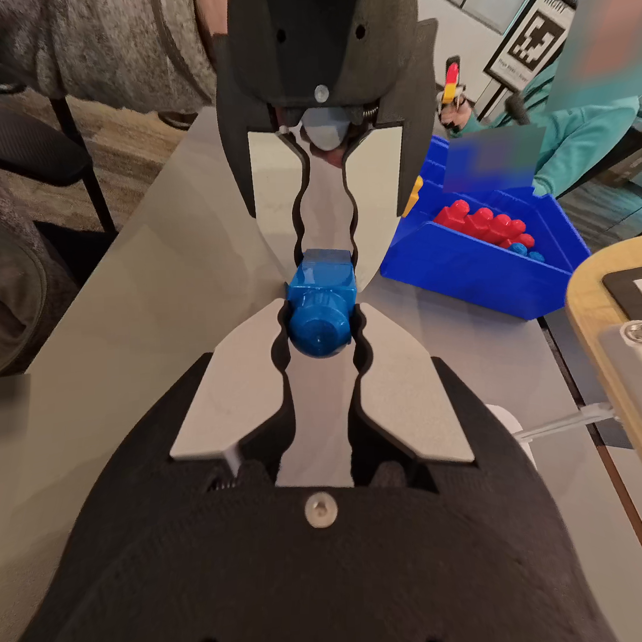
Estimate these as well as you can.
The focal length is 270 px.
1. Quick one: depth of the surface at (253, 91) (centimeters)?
It's 11.6 cm away.
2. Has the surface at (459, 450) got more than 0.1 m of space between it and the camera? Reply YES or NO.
NO
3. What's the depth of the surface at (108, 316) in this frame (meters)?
Roughly 0.226 m from the viewpoint.
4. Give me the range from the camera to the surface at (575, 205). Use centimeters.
Somewhere near 327.3 cm.
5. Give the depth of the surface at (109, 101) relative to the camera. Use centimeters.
Roughly 26.3 cm from the viewpoint.
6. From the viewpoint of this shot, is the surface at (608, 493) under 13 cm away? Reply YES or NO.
NO
